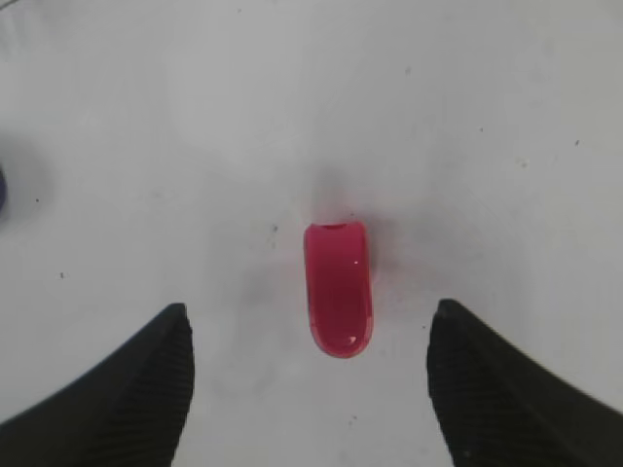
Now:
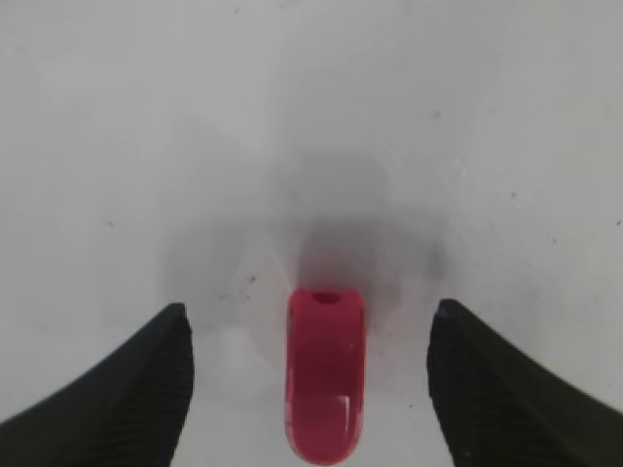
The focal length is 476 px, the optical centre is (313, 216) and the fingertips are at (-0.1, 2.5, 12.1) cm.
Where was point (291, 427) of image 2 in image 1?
[315, 325]
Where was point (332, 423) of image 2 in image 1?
[347, 321]
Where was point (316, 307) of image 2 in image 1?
[326, 233]
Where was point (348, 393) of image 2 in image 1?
[358, 296]
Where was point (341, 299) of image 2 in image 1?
[346, 225]
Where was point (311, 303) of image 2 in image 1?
[322, 231]
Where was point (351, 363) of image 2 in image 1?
[358, 272]
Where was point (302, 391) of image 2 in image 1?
[320, 297]
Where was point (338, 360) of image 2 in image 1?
[346, 274]
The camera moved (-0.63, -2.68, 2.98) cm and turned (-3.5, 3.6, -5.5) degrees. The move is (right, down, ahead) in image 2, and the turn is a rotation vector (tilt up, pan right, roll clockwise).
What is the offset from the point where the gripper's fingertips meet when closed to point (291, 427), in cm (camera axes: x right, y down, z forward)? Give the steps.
Match in image 1: (315, 325)
Lens distortion: small
Without the rotation = (315, 325) rotated by (3.5, -3.6, 5.5) degrees = (276, 293)
Shift in y = 293 - 427 = -134 px
Pixels from centre = 293 - 216 = 77 px
Depth = (focal length × move down - pixels from centre × move ahead) / shift = (476 × (-2.68) - 77 × 2.98) / (-134) = (-1275.68 - 229.46) / (-134) = -1505.14 / (-134) = 11.2 cm
Right of the camera = (x - centre x) × depth / focal length = (291 - 313) × 11.2 / 476 = -0.5 cm
Down from the camera = (y - centre y) × depth / focal length = (427 - 216) × 11.2 / 476 = 5.0 cm
Offset = (right, down, depth) - fingertips = (-0.5, 5.0, 11.2) - (-0.1, 2.5, 12.1) = (-0.4, 2.5, -0.9) cm
Is that point where the fingertips would close? no
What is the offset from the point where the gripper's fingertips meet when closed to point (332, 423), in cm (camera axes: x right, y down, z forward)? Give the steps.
Match in image 1: (347, 321)
Lens distortion: small
Without the rotation = (347, 321) rotated by (3.5, -3.6, 5.5) degrees = (308, 292)
Shift in y = 292 - 423 = -131 px
Pixels from centre = 292 - 216 = 76 px
Depth = (focal length × move down - pixels from centre × move ahead) / shift = (476 × (-2.68) - 76 × 2.98) / (-131) = (-1275.68 - 226.48) / (-131) = -1502.16 / (-131) = 11.5 cm
Right of the camera = (x - centre x) × depth / focal length = (332 - 313) × 11.5 / 476 = 0.5 cm
Down from the camera = (y - centre y) × depth / focal length = (423 - 216) × 11.5 / 476 = 5.0 cm
Offset = (right, down, depth) - fingertips = (0.5, 5.0, 11.5) - (-0.1, 2.5, 12.1) = (0.6, 2.5, -0.6) cm
Is that point where the fingertips would close? no
